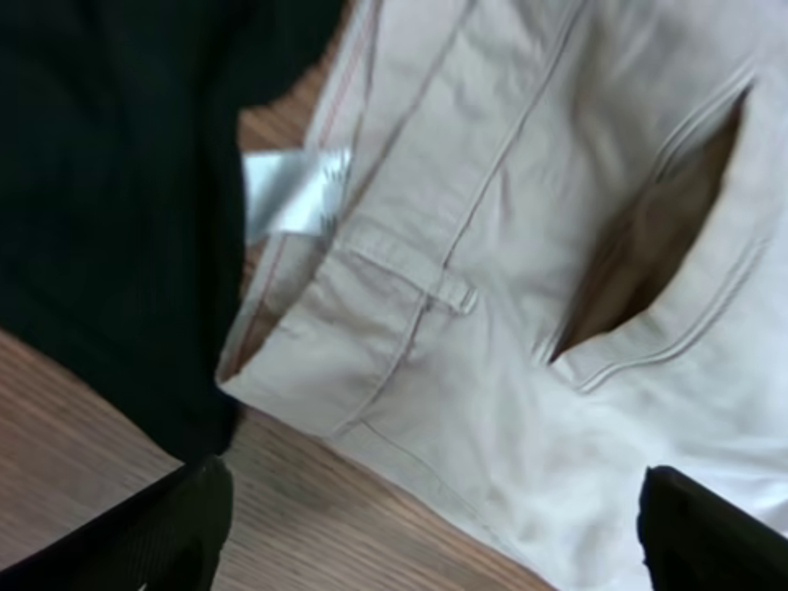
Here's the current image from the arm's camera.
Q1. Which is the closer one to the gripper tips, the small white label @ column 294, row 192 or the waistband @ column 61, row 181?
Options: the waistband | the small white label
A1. the small white label

